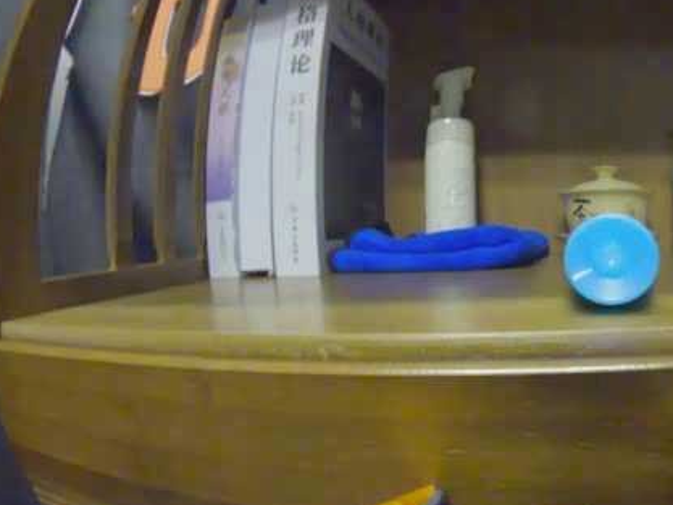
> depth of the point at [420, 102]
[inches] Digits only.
21.0
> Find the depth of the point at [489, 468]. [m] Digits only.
0.132
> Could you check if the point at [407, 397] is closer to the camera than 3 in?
No
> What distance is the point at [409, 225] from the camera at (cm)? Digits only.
55.0
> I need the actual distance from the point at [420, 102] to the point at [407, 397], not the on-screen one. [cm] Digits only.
46.0
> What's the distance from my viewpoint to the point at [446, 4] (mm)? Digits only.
517
